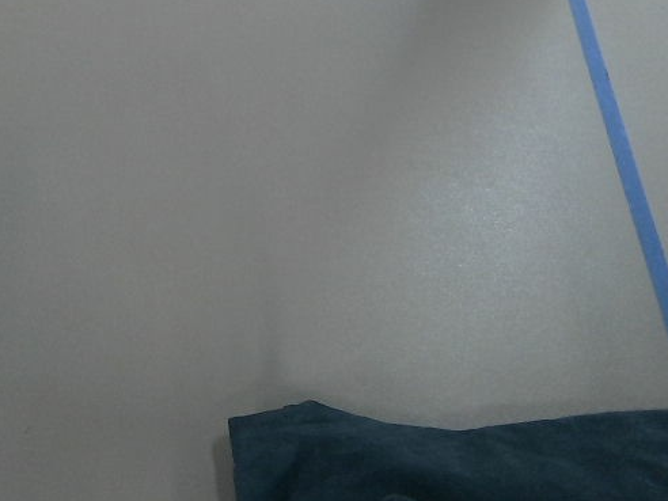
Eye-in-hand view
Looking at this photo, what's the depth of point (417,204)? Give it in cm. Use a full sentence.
From where the picture was taken, point (417,204) is about 29.2cm away.

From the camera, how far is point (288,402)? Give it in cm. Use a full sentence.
The z-distance from the camera to point (288,402) is 24.8cm.

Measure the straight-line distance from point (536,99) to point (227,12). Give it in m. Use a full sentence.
Between point (536,99) and point (227,12), the distance is 0.166m.

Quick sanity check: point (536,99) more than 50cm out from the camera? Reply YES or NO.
NO

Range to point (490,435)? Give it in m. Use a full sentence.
Point (490,435) lies at roughly 0.249m from the camera.

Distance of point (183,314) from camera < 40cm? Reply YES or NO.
YES

